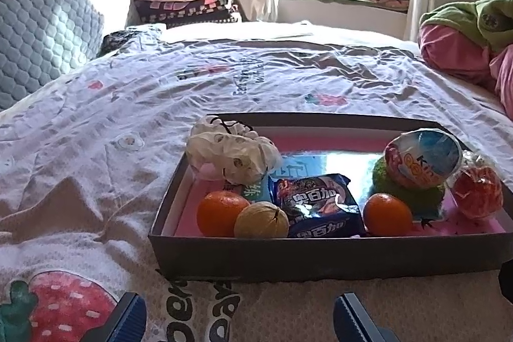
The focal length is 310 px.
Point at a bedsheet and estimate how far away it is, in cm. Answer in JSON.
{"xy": [46, 197], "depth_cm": 26.4}
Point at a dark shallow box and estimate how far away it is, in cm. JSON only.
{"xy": [329, 258], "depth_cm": 18.5}
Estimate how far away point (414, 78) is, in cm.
60.5
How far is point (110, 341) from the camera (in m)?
0.083
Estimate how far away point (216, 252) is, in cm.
18.8
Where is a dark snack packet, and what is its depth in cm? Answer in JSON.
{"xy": [316, 205], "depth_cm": 21.7}
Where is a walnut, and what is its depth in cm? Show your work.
Position in the image: (262, 220)
Edges: (236, 220), (287, 220)
Apparent span = 287 - 236 = 51 px
True span: about 3.1 cm
Distance = focal length * true span / apparent span = 310 * 3.1 / 51 = 18.8 cm
